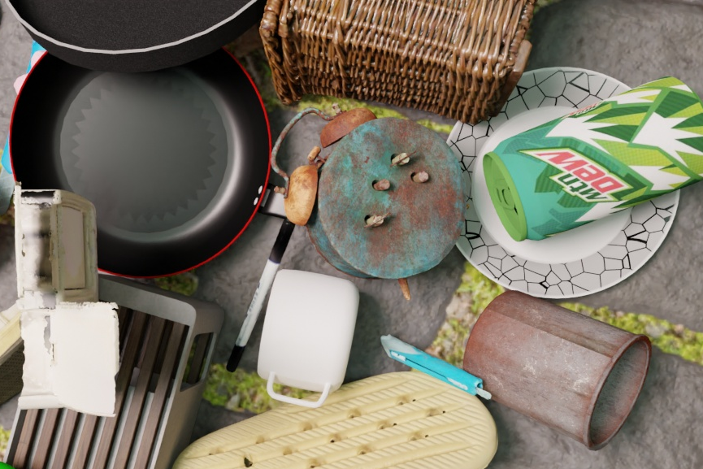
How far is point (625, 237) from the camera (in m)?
0.609
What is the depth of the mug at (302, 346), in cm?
59.8
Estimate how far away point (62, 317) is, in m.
0.440
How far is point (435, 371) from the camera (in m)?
0.584
